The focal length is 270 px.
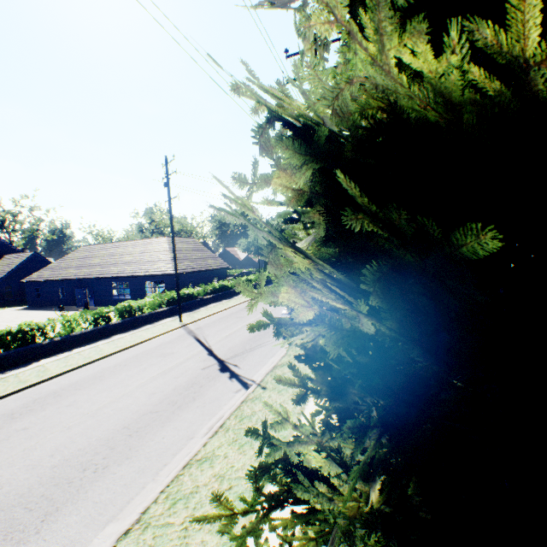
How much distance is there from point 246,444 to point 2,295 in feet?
169

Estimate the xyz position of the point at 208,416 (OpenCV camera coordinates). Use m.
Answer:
(-1.90, 4.16, 7.95)

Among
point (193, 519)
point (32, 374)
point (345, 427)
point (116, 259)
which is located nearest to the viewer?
point (345, 427)

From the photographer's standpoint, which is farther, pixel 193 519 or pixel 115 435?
pixel 115 435

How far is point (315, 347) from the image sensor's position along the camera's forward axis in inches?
86.7

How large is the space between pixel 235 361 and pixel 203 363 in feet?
4.54

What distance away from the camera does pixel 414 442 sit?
142 centimetres

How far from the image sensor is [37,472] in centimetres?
618

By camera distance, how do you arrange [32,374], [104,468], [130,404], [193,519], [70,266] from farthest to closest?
[70,266] > [32,374] > [130,404] > [104,468] > [193,519]

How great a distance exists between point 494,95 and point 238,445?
24.5 ft

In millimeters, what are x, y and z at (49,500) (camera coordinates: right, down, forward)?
(-4428, 4479, 5398)

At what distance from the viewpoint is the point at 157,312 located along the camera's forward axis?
2164 centimetres

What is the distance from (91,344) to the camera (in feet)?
52.6

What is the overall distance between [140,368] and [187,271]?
60.6 feet

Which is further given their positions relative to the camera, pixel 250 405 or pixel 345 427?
pixel 250 405

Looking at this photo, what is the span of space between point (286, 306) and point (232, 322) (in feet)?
57.2

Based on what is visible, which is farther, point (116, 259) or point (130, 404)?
point (116, 259)

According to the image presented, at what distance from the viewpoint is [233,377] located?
1046 cm

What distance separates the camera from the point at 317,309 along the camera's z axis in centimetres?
143

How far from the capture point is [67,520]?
194 inches

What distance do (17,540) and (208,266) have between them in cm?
2985

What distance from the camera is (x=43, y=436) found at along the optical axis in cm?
751

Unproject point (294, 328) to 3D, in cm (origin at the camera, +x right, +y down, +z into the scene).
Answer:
(17, 46, 227)
